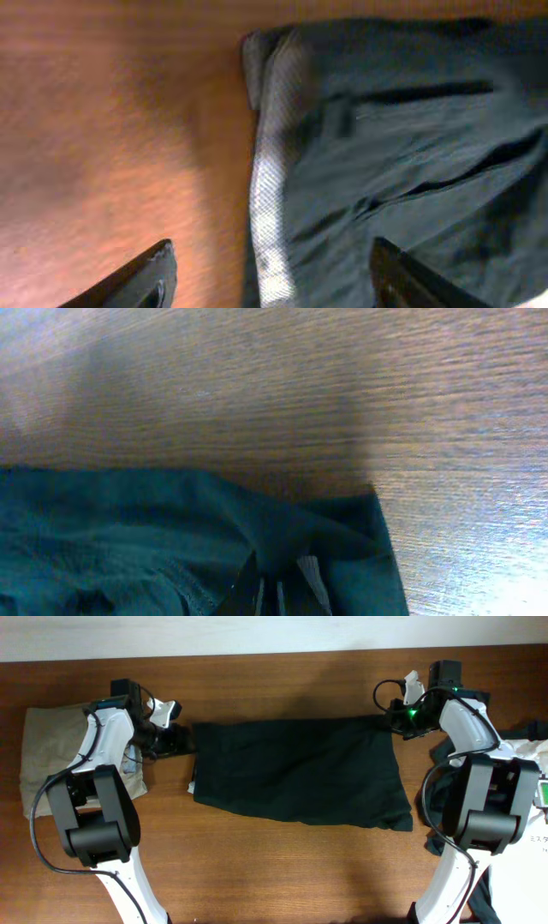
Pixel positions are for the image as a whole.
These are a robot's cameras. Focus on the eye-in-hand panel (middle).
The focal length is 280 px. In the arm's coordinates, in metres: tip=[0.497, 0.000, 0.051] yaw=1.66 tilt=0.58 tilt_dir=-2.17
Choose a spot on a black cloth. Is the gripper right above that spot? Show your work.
Black cloth: at (171, 539)
Going straight down, the gripper lands at: (316, 524)
Gap right in the image ~ -0.105 m
Gap up in the image ~ -0.027 m
Image right, in the arm's axes = (cos(yaw), sin(yaw)) = (cos(1.66), sin(1.66)) = (-0.089, 0.996)
Image up, in the arm's axes = (-sin(yaw), cos(yaw)) = (-0.996, -0.089)
Move = gap right * image right + gap up * image up = -0.105 * (-0.089, 0.996) + (-0.027) * (-0.996, -0.089) = (0.036, -0.102) m
New position = tip + move = (0.497, 0.000) + (0.036, -0.102) = (0.533, -0.102) m
Length of the move = sqrt(0.036**2 + (-0.102)**2) = 0.108 m
Lined up (within 0.02 m)? 0.108 >= 0.02, so no
